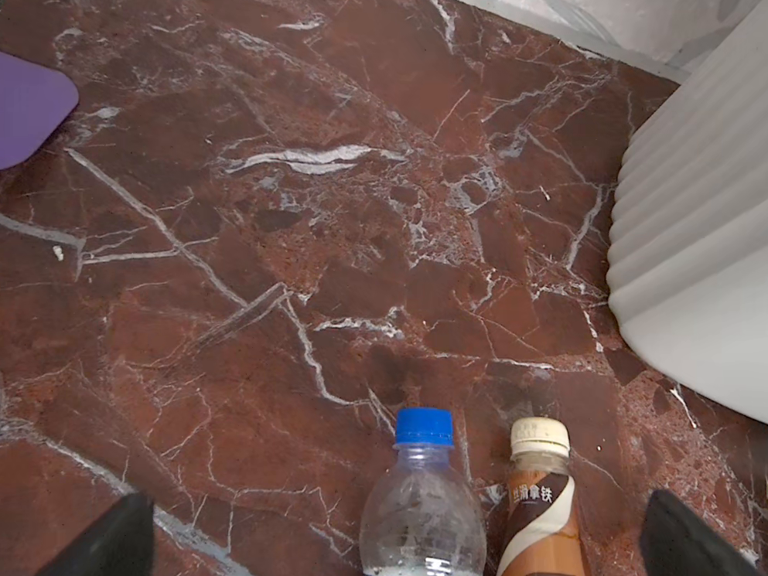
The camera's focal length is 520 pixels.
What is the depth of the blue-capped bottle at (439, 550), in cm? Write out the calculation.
Real size ≈ 5.8 cm
Edges: (360, 550), (485, 551)
Apparent size = √((485 − 360)² + (551 − 550)²) = 125 px
Depth = focal length × real size ÷ apparent size = 520 × 5.8 ÷ 125 = 24.1 cm
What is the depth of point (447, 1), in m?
0.452
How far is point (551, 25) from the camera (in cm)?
49.0
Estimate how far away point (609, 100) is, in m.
0.459
